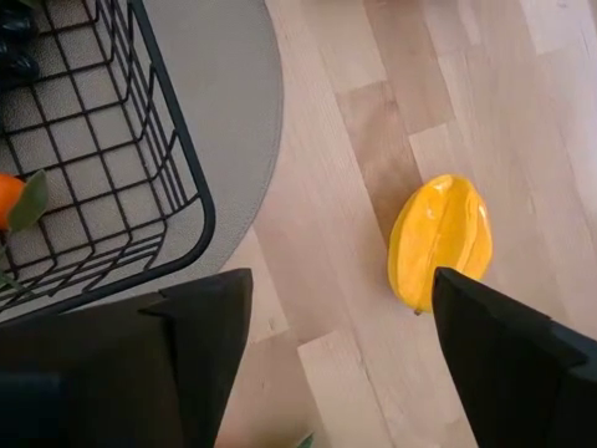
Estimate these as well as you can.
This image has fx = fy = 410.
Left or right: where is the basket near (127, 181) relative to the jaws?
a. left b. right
a
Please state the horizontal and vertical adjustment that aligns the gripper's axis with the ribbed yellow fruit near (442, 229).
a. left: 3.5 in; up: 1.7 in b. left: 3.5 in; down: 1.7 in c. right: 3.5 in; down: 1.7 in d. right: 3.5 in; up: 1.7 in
c
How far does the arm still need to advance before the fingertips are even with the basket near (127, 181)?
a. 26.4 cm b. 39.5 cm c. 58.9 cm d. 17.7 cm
d
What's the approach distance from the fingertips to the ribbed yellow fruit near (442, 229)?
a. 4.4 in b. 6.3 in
b
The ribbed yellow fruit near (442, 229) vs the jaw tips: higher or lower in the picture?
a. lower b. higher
b
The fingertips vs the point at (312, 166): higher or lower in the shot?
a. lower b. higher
a
